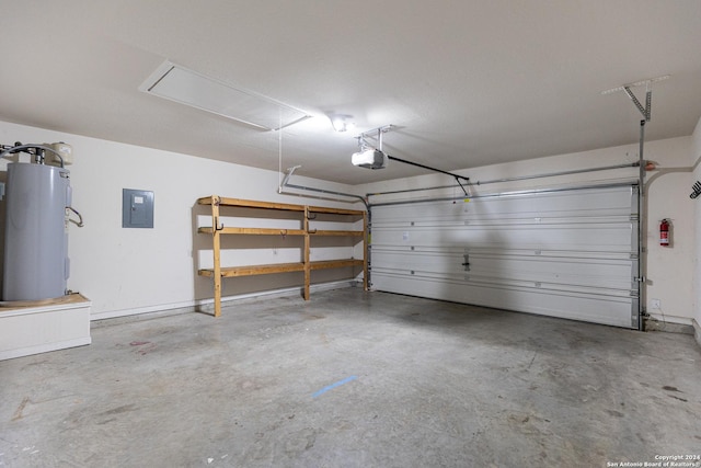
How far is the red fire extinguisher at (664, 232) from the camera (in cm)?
394.5
